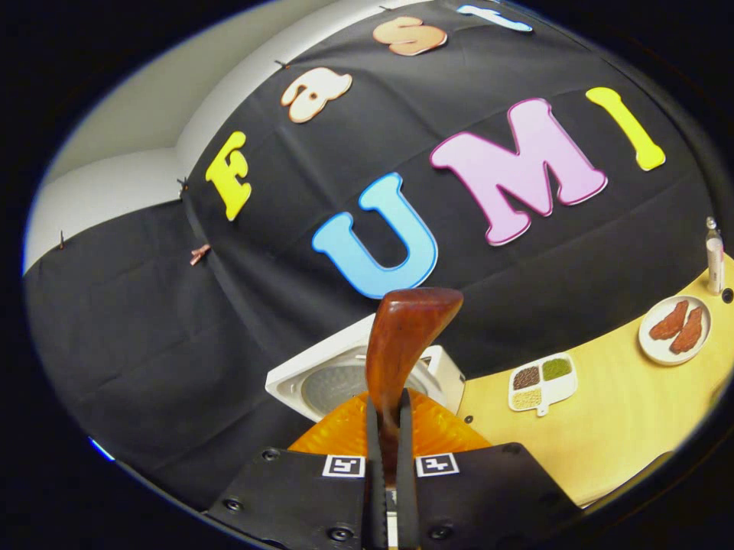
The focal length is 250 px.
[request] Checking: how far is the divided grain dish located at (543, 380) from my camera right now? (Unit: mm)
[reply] ~389 mm
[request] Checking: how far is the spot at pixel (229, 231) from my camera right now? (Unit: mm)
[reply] ~732 mm
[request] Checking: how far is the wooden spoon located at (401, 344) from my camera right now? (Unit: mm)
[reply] ~96 mm
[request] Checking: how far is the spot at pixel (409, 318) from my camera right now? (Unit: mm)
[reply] ~93 mm
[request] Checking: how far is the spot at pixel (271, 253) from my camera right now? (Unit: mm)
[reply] ~709 mm
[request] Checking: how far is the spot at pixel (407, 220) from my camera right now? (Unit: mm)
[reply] ~574 mm
